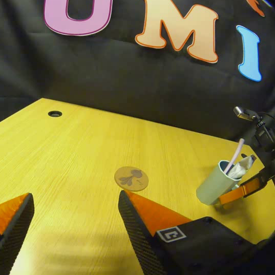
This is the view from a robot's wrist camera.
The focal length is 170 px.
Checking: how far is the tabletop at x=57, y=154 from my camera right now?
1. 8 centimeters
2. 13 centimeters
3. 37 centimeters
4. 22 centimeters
3
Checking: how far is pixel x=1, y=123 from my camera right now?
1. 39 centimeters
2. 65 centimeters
1
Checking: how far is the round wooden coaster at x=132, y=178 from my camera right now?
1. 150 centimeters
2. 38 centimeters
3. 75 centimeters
2
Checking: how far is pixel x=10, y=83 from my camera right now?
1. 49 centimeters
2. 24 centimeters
1
